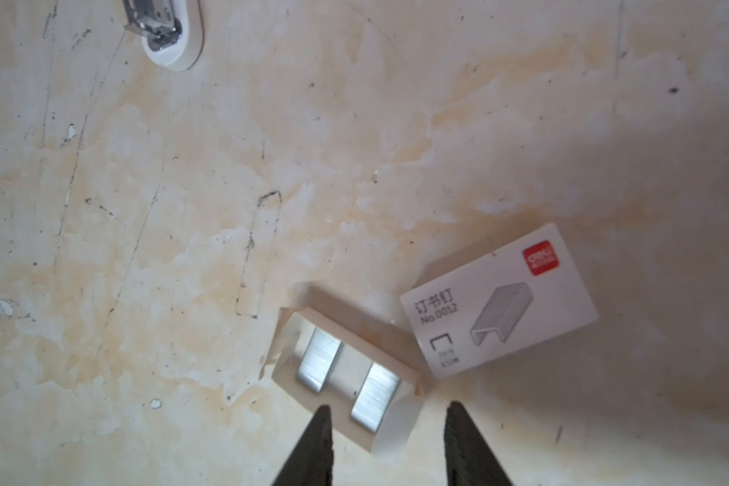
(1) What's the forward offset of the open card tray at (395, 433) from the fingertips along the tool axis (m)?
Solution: Approximately 0.014 metres
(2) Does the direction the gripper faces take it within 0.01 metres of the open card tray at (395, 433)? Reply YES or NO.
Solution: NO
